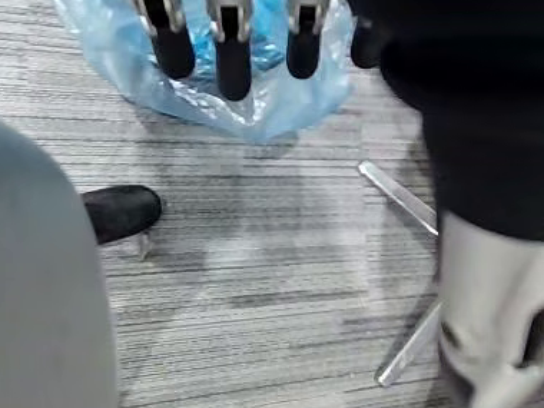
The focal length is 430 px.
How far does the spot at (142, 204) lie from the point of view of this shot? Answer in inches.
Answer: 21.4 inches
What's the depth to the spot at (503, 302)? Answer in inches.
Answer: 3.0 inches
quick q: the spot at (413, 274) under 15 inches from the cam?
Answer: no
I want to know how far the spot at (378, 269) is from the camera. Answer in inches.
Answer: 26.5 inches
Depth of the spot at (331, 394) from the viewer? Answer in inches.
Answer: 25.4 inches
I want to know how far the spot at (500, 269) is from the camera. Answer in inches.
Answer: 2.9 inches
From this vantage point, how far off is the spot at (534, 404)? Answer in inches.
Answer: 29.6 inches
